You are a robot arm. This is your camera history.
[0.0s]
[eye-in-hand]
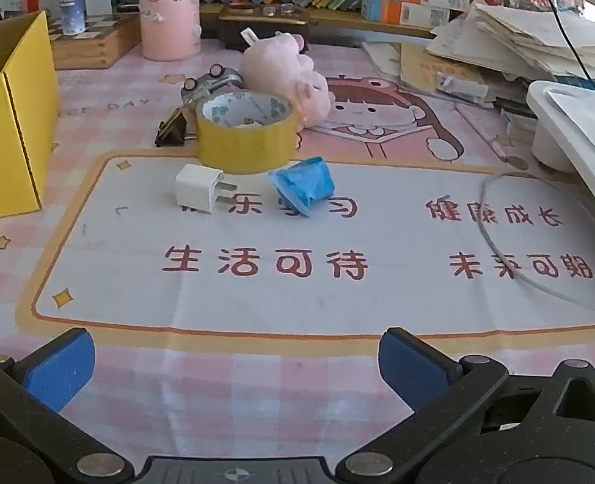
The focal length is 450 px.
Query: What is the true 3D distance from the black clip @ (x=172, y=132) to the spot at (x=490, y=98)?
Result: The distance of the black clip @ (x=172, y=132) from the spot at (x=490, y=98) is about 41.6 cm.
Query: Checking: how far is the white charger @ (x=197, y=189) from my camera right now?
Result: In this image, the depth of the white charger @ (x=197, y=189) is roughly 31.8 cm.
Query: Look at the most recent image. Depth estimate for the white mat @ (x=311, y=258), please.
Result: Measured from the camera, the white mat @ (x=311, y=258) is 30.5 cm away.
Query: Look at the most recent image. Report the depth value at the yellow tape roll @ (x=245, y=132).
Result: Along the camera's viewing axis, the yellow tape roll @ (x=245, y=132) is 35.0 cm out.
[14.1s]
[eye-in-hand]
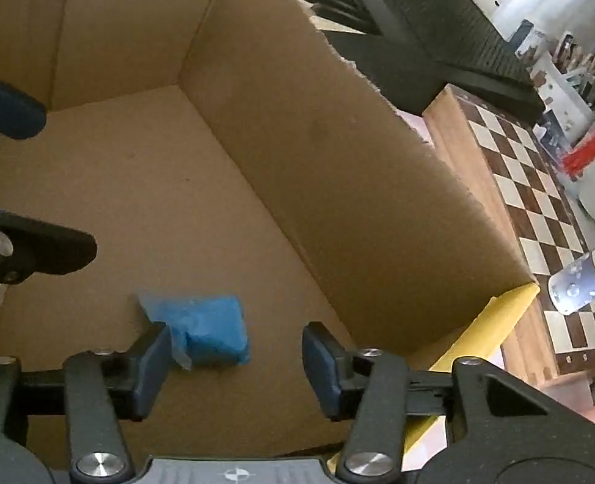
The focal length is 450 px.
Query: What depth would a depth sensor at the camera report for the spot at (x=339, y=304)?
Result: The estimated depth of the spot at (x=339, y=304) from the camera is 25.4 cm.
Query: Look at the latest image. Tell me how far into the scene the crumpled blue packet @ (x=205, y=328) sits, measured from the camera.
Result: The range from the camera to the crumpled blue packet @ (x=205, y=328) is 19.7 cm.
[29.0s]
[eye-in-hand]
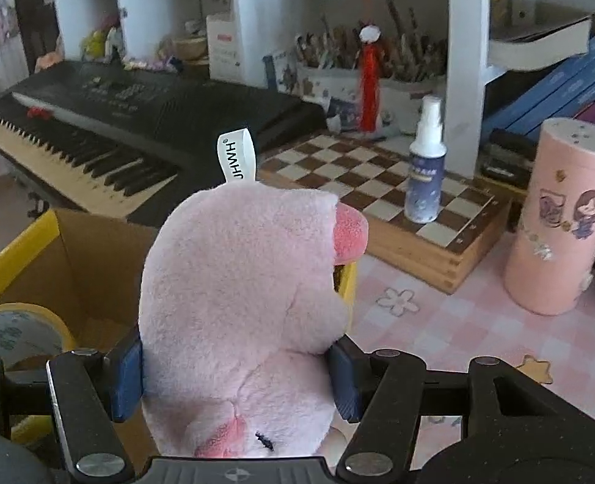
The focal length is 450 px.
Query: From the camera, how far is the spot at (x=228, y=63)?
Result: In camera coordinates, the spot at (x=228, y=63) has a depth of 79.3 cm.
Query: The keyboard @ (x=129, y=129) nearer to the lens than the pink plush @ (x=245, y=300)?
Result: no
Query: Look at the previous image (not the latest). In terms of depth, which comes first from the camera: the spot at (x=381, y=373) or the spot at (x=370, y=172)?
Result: Of the spot at (x=370, y=172) and the spot at (x=381, y=373), the one nearer the lens is the spot at (x=381, y=373).
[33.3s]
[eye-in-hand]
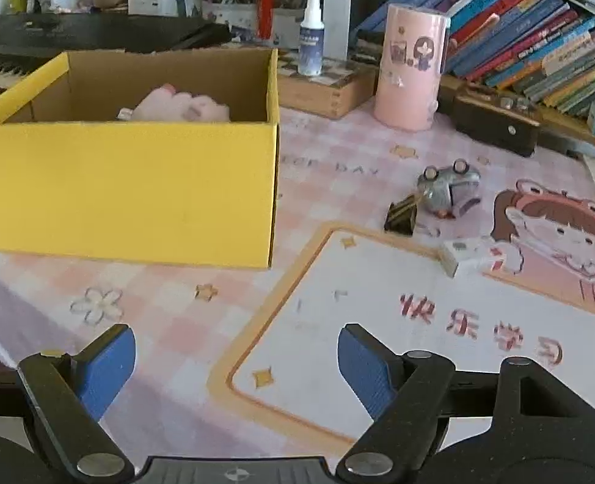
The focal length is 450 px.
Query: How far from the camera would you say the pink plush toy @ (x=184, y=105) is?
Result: The pink plush toy @ (x=184, y=105) lies at roughly 40.5 cm from the camera.
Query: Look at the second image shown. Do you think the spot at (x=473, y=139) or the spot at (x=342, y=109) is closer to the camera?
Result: Looking at the spot at (x=473, y=139) and the spot at (x=342, y=109), the camera sits closer to the spot at (x=342, y=109).
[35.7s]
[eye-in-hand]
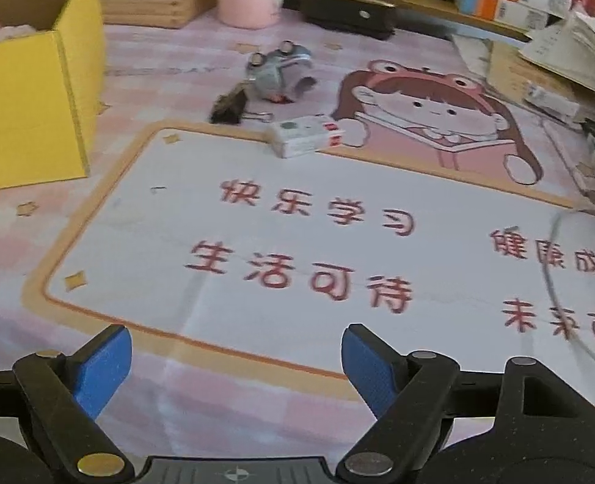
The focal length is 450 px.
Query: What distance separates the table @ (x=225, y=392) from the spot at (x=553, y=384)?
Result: The table @ (x=225, y=392) and the spot at (x=553, y=384) are 16.5 cm apart.
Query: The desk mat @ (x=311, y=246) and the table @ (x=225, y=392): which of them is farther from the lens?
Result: Seen from the camera, of the desk mat @ (x=311, y=246) and the table @ (x=225, y=392) the further one is the desk mat.
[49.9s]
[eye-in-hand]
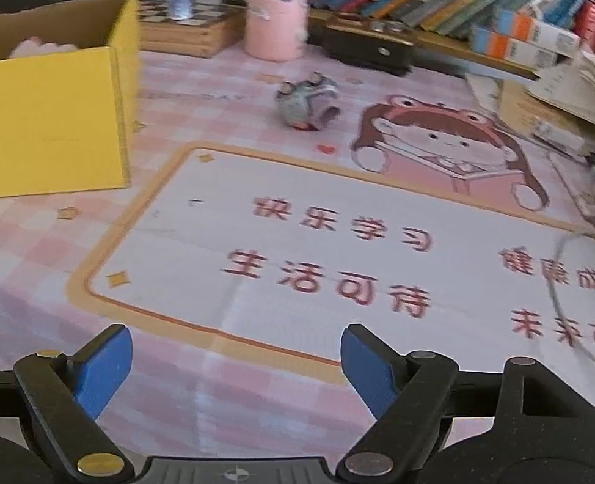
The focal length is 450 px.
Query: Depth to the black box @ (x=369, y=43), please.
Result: The distance from the camera to the black box @ (x=369, y=43) is 58.7 cm.
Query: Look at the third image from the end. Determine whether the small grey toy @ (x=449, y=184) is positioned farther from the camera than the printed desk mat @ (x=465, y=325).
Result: yes
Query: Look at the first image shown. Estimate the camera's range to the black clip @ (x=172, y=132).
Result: In camera coordinates, the black clip @ (x=172, y=132) has a depth of 39.7 cm.
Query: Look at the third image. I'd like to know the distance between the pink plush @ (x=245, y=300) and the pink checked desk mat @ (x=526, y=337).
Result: Measured point to point, the pink plush @ (x=245, y=300) and the pink checked desk mat @ (x=526, y=337) are 33.3 cm apart.
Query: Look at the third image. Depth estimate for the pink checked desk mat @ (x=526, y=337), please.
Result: Along the camera's viewing axis, the pink checked desk mat @ (x=526, y=337) is 35.9 cm out.
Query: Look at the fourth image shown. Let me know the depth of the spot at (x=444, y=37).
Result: Looking through the camera, the spot at (x=444, y=37) is about 51.9 cm away.
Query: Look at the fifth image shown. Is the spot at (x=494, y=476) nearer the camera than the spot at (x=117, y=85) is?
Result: yes
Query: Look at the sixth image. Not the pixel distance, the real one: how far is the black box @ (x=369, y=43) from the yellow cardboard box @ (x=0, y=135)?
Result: As the crow flies, the black box @ (x=369, y=43) to the yellow cardboard box @ (x=0, y=135) is 48.7 cm.
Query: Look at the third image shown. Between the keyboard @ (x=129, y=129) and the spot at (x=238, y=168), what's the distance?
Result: The Euclidean distance from the keyboard @ (x=129, y=129) to the spot at (x=238, y=168) measures 59.4 cm.
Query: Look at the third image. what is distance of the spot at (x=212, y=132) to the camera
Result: The depth of the spot at (x=212, y=132) is 61.3 cm.
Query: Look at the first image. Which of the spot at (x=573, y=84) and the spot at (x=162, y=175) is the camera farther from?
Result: For the spot at (x=573, y=84) versus the spot at (x=162, y=175), the deeper object is the spot at (x=573, y=84).
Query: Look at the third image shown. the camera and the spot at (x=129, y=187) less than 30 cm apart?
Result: no
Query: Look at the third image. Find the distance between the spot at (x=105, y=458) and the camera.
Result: The distance from the camera to the spot at (x=105, y=458) is 5.7 cm.
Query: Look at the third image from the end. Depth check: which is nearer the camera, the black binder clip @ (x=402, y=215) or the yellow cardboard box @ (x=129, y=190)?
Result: In the depth comparison of the black binder clip @ (x=402, y=215) and the yellow cardboard box @ (x=129, y=190), the closer one is the yellow cardboard box.
